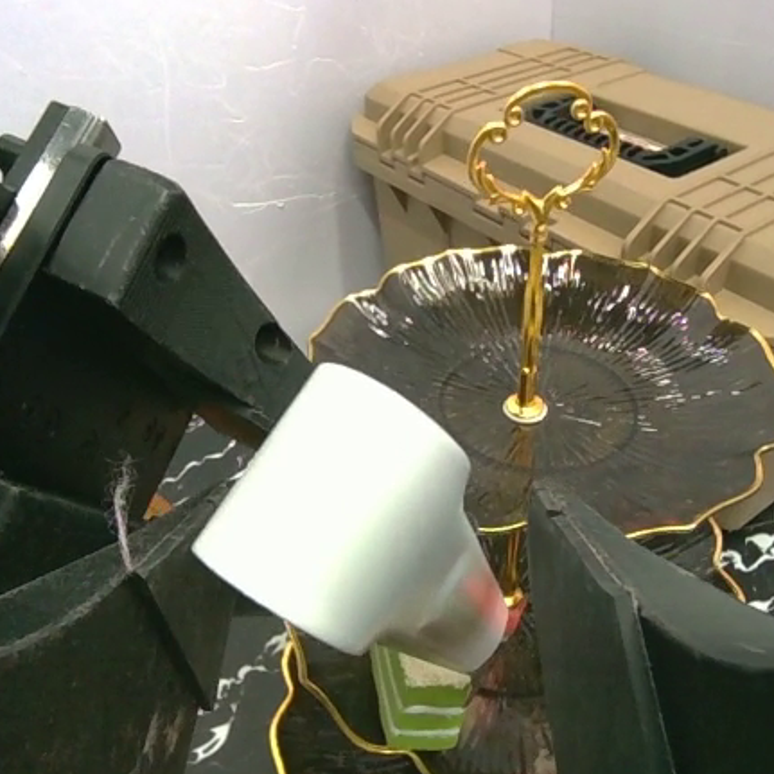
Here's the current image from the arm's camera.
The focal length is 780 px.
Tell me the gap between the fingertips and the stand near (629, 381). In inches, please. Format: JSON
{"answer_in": 6.9}
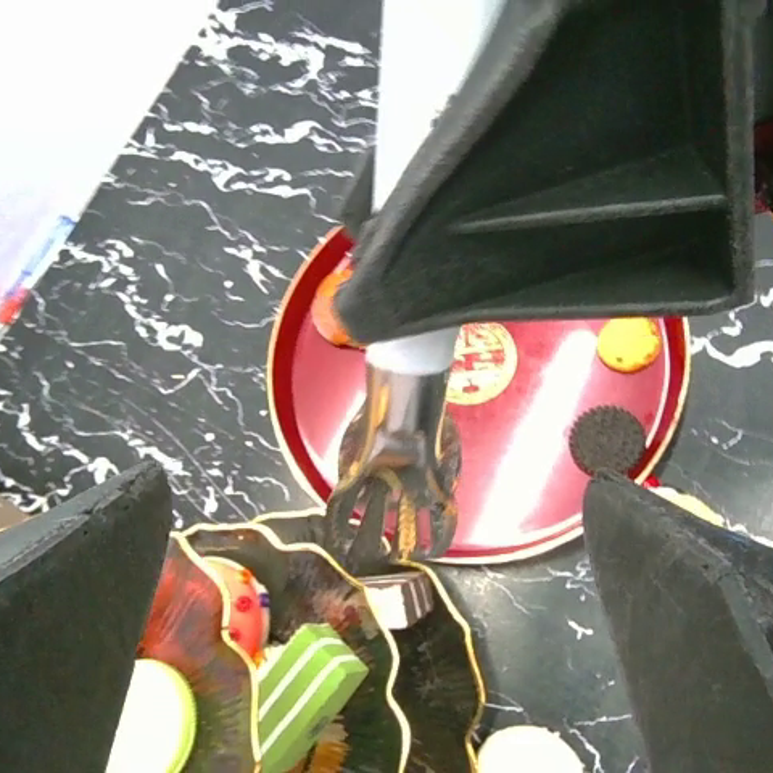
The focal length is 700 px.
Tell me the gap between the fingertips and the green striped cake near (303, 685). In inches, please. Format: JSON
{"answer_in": 8.8}
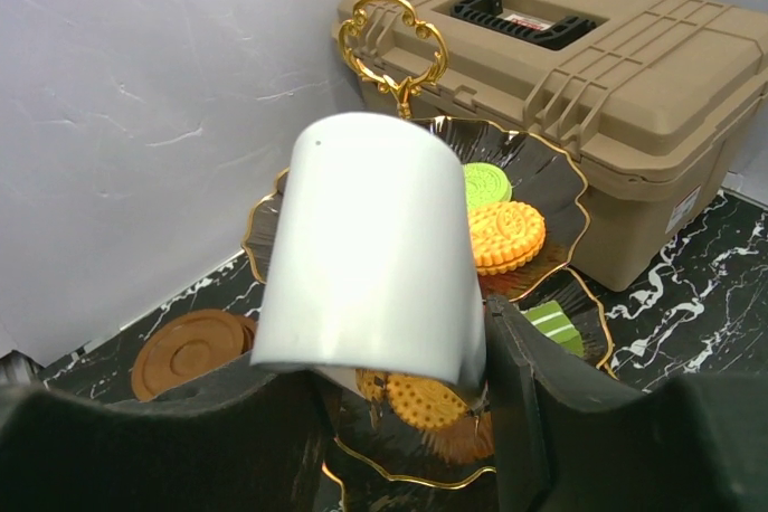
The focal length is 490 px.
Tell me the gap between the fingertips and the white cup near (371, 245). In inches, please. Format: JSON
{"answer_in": 2.0}
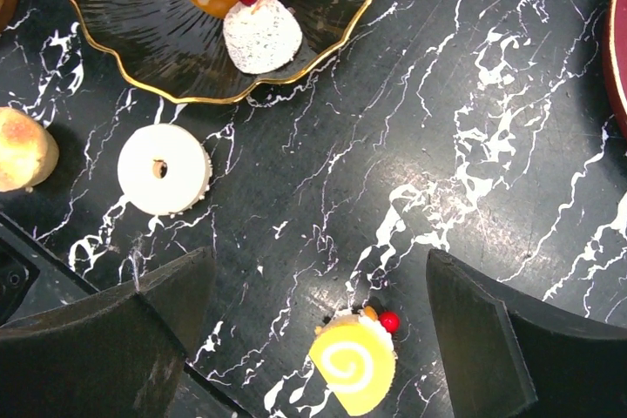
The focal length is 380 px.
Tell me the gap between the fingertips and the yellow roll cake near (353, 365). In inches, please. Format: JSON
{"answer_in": 5.1}
